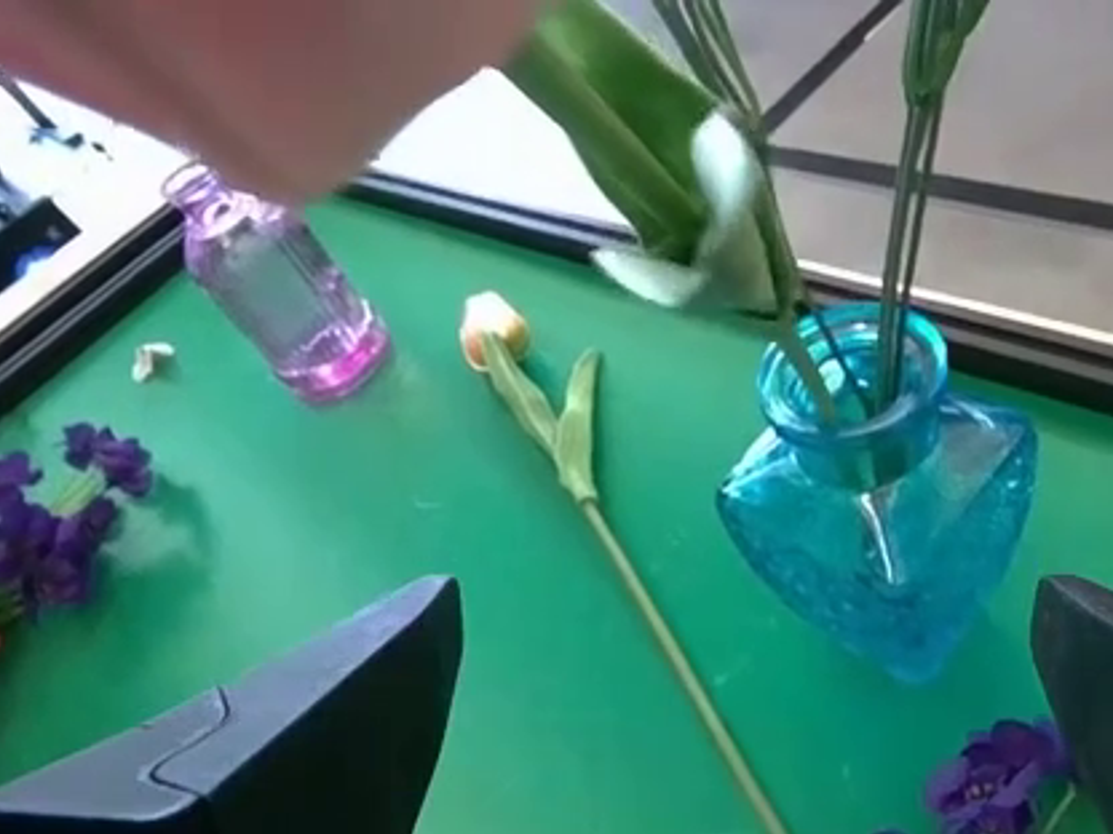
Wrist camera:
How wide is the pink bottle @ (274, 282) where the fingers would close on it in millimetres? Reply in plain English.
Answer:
About 60 mm across.
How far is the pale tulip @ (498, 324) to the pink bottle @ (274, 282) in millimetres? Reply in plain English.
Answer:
Approximately 114 mm.
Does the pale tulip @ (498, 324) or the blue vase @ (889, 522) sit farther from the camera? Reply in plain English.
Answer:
The pale tulip, I'd say.
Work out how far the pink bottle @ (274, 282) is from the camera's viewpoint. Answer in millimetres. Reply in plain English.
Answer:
Its depth is about 429 mm.
